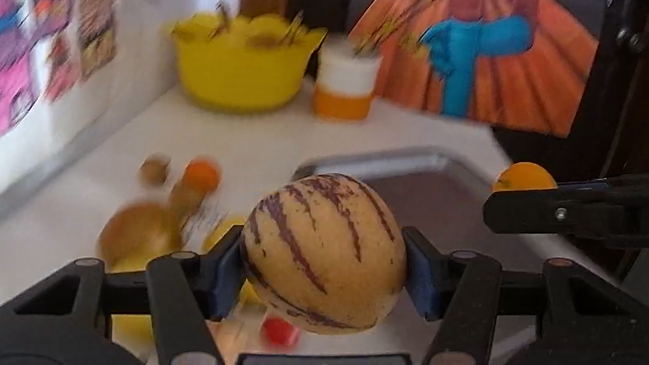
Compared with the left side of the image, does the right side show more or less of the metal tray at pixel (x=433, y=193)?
more
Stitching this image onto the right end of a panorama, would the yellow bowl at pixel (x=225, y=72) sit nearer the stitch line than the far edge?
yes
